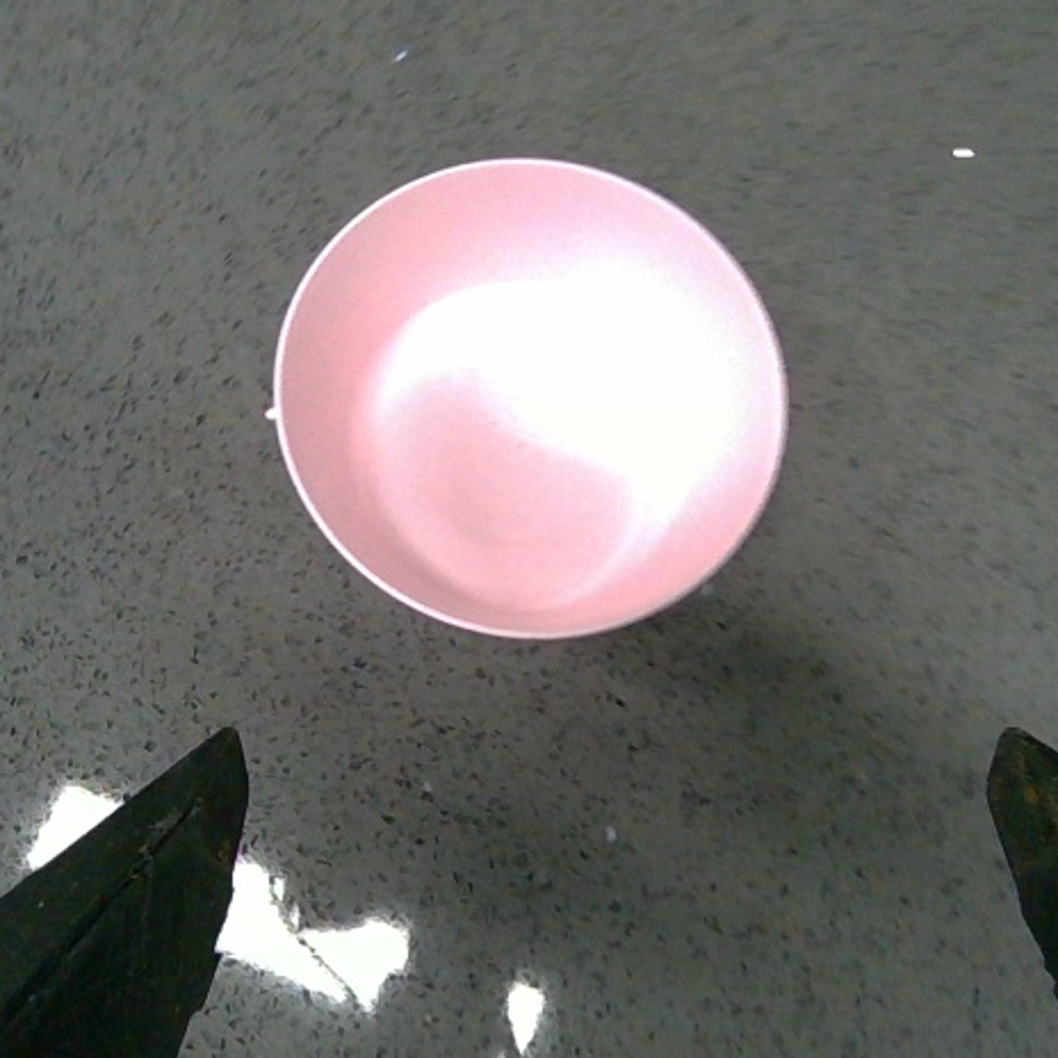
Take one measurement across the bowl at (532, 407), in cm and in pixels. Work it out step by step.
Actual size ≈ 11.9 cm
Opposite edges: (300, 283), (757, 512)
Apparent size = √((757 - 300)² + (512 - 283)²) = 511 px
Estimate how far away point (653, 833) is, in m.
0.233
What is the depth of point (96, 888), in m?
0.074
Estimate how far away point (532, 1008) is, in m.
0.221
